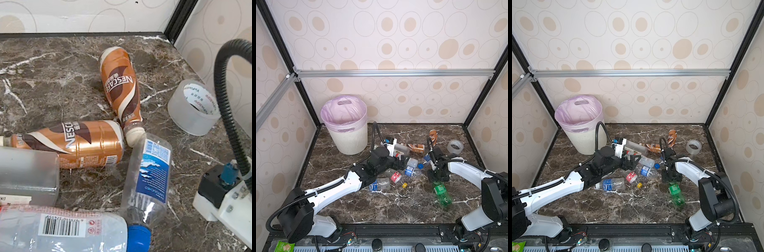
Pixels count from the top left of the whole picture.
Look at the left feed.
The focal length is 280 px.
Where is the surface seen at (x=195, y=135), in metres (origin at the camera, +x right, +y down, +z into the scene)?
(0.132, 0.018, 0.537)

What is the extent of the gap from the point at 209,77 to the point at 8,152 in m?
0.575

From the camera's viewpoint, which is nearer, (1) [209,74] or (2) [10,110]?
(2) [10,110]

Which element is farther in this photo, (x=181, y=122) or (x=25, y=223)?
(x=181, y=122)

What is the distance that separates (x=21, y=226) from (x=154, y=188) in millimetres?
160

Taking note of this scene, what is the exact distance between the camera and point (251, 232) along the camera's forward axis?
0.256 m

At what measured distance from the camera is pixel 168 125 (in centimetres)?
52.7

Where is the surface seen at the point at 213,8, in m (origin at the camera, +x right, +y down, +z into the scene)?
(0.212, -0.263, 0.709)

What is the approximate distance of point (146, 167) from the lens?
0.369 metres

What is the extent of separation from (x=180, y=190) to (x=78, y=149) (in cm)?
18.3

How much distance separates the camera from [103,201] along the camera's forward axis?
378 mm

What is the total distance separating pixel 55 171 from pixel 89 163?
0.206ft

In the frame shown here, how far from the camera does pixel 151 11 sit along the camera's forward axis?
0.721 metres

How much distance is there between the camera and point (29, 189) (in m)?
0.293

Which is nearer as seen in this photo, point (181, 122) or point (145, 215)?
point (145, 215)

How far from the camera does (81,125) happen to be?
1.204ft

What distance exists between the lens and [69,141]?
34.9cm

